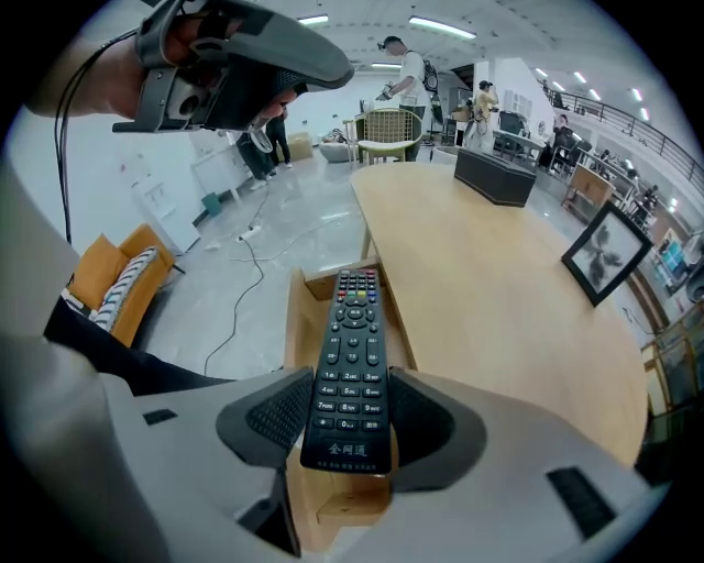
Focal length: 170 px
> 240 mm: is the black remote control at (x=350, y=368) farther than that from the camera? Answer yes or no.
no
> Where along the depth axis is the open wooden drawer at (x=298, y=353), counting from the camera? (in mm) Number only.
206
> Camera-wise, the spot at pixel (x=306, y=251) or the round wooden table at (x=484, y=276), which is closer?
round wooden table at (x=484, y=276)
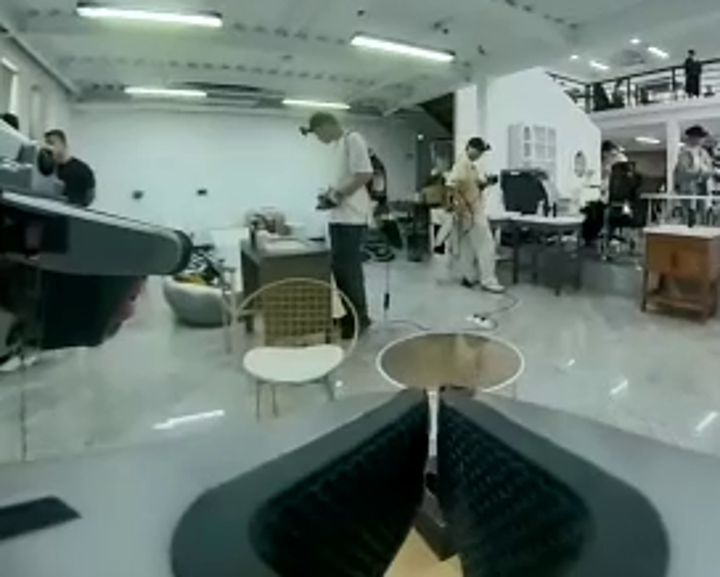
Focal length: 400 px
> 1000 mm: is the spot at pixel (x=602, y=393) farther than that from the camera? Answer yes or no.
yes
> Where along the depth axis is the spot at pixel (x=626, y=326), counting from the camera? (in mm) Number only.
3036
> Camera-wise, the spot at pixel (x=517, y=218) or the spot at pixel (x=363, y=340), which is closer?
spot at pixel (x=363, y=340)
